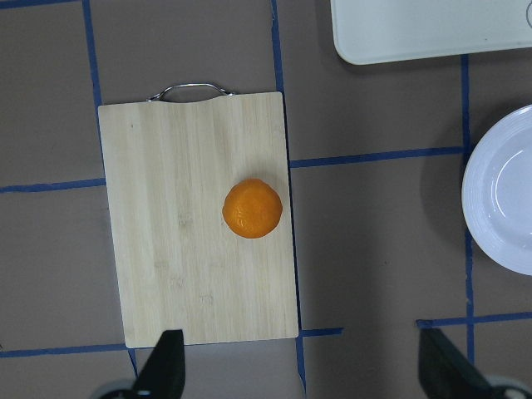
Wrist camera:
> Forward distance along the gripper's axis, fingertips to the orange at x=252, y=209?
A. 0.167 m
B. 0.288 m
B
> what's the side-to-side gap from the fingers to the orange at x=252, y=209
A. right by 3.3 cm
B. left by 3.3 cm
B
